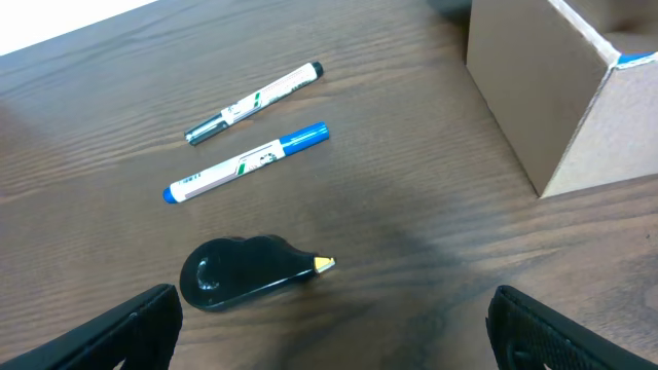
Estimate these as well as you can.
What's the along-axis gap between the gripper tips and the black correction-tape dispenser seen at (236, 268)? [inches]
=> 3.6 inches
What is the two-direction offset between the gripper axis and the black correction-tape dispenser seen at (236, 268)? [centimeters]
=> 5.7 centimeters left, 6.4 centimeters down
